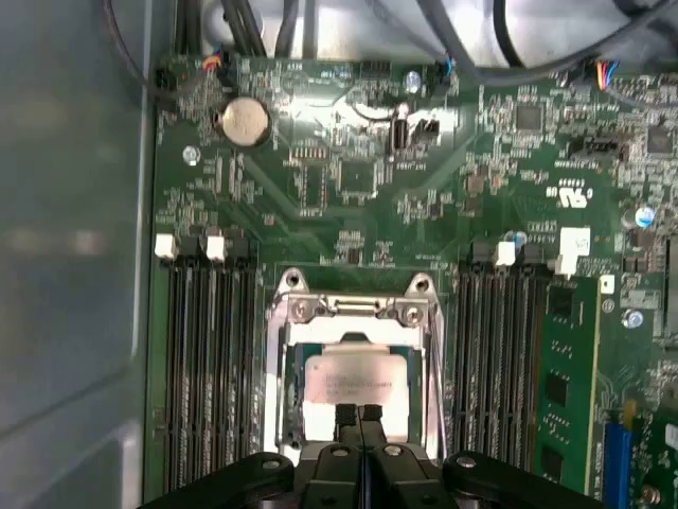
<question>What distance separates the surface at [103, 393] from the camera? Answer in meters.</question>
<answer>~0.15 m</answer>
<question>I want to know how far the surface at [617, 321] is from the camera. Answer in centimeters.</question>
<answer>~18 cm</answer>
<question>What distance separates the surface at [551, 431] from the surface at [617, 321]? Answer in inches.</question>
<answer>~2 in</answer>
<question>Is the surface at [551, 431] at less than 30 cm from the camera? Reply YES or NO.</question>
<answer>YES</answer>
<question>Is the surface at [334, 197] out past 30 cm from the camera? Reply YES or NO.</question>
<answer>NO</answer>
